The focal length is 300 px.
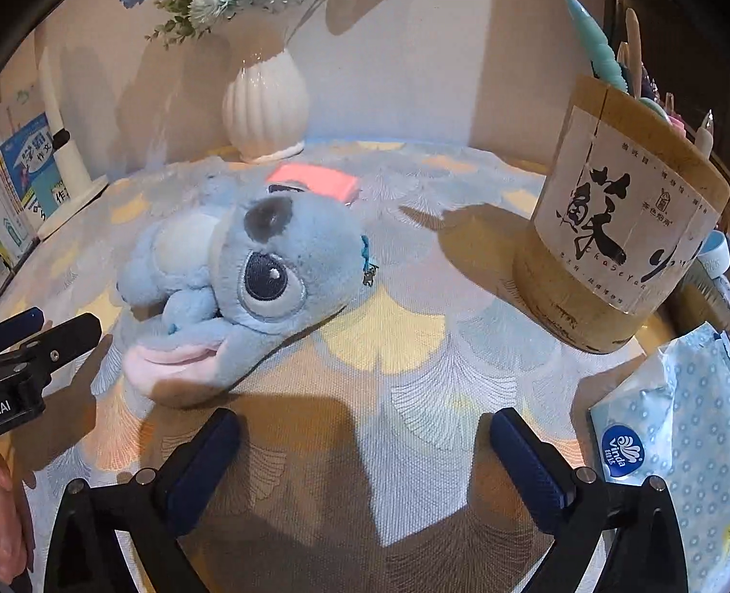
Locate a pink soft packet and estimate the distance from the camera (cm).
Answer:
(315,180), 19.5 cm

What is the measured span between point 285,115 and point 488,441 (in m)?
0.291

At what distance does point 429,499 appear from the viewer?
8.5 cm

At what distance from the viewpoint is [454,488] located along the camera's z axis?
0.087m

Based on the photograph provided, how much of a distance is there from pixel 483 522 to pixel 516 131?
1.391ft

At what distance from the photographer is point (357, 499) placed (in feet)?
0.280

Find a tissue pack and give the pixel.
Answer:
(678, 457)

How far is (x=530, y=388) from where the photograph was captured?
0.370 ft

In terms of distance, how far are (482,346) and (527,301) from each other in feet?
0.143

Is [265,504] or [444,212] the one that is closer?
[265,504]

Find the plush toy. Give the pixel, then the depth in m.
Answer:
[245,270], 0.103 m

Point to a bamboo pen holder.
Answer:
[620, 241]

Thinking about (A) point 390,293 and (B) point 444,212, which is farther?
(B) point 444,212

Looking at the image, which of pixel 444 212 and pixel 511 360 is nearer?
pixel 511 360

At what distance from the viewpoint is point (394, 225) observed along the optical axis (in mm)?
186

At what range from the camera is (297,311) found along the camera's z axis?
0.113 metres

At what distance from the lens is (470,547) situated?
0.235 feet

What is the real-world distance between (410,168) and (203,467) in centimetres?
25.1

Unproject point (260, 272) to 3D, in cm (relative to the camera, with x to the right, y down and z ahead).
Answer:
(-3.8, -0.9, 10.3)

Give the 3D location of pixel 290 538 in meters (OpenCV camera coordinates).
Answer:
(-0.026, 0.082, 0.074)

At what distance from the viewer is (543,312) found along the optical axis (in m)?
0.134
